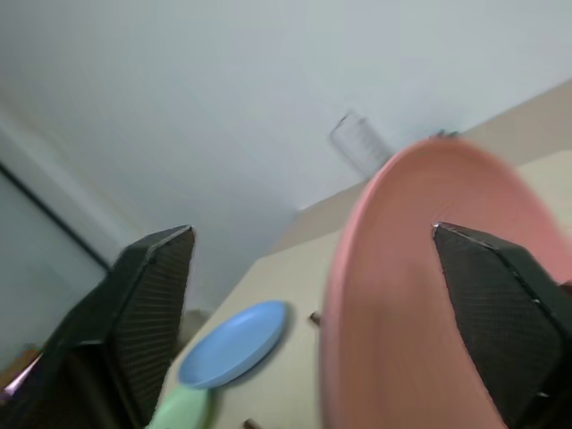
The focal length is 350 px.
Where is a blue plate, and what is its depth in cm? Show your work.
Position in the image: (251, 322)
Opposite edges: (183, 383), (287, 310)
Span in the image = √((287 - 183)² + (383 - 310)²) = 127 px
Physical span ≈ 20.6 cm
Distance = focal length · physical span / span in the image = 350 · 20.6 / 127 = 56.8 cm
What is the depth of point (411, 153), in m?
0.14
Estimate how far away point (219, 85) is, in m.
0.85
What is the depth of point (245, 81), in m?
0.81
